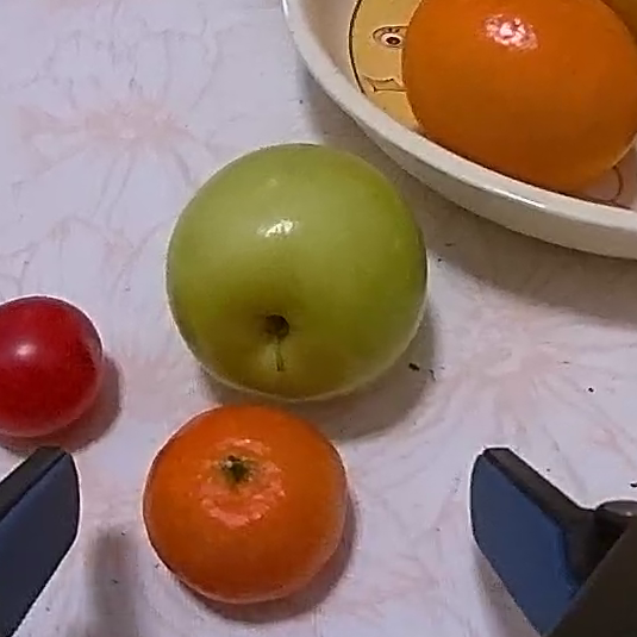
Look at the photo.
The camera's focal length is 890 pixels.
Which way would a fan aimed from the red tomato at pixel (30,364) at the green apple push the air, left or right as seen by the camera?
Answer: Right.
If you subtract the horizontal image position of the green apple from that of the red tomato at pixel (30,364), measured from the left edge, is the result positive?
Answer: No.
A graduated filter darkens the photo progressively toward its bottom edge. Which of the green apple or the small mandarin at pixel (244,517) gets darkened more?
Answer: The small mandarin.
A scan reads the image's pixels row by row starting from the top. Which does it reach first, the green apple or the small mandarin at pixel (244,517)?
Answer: The green apple.
